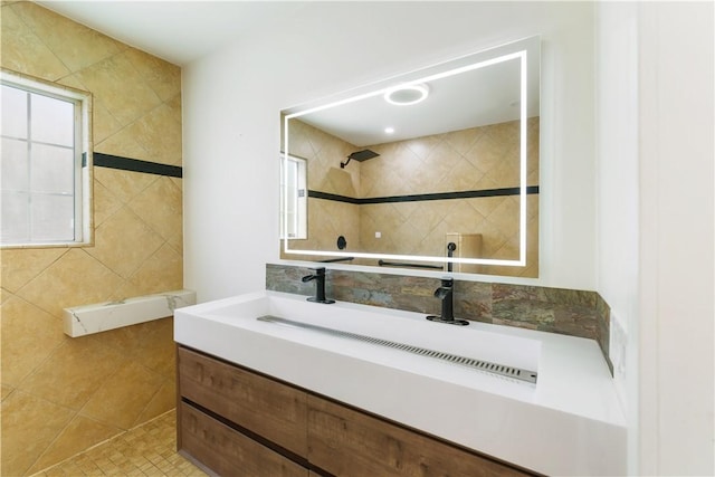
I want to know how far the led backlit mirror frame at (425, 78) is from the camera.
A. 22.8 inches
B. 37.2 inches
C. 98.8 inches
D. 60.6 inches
D
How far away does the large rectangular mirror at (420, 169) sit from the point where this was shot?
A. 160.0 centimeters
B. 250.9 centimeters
A
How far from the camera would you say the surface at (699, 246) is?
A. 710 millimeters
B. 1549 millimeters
A
